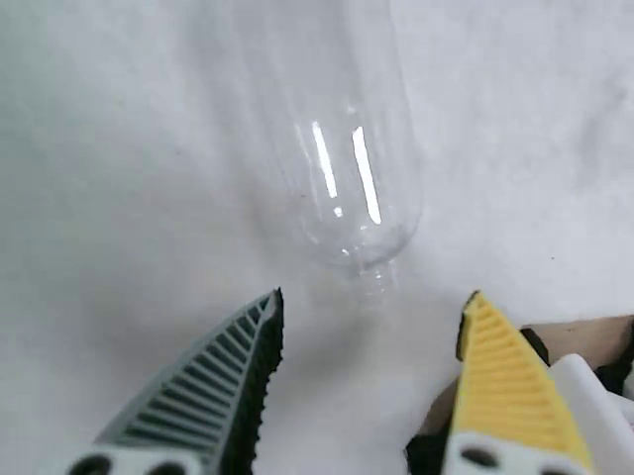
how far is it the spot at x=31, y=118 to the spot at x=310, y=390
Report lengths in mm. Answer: roughly 148 millimeters
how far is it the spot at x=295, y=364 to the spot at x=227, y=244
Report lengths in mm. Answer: roughly 60 millimeters
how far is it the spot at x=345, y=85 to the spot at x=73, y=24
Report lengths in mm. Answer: roughly 88 millimeters
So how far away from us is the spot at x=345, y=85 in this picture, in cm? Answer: The spot at x=345, y=85 sits about 14.5 centimeters away.
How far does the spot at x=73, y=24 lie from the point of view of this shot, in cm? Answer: 14.3 centimeters from the camera.
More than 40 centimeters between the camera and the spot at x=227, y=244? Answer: no
